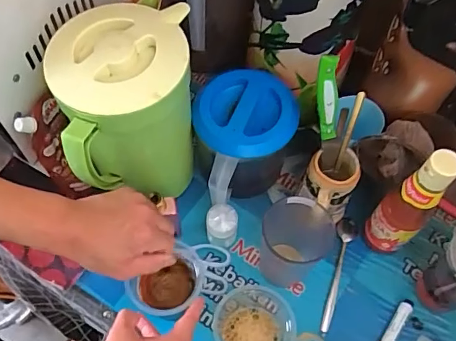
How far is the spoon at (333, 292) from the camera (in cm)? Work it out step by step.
Edge pixels: (346, 218), (325, 335)
Real span across the view ≈ 16.9 cm
Span in pixels = √((346 − 325)² + (335 − 218)²) = 119 px
Focal length ≈ 460 px
Distance from the camera = focal length × real span ÷ span in pixels = 460 × 16.9 ÷ 119 = 65.3 cm
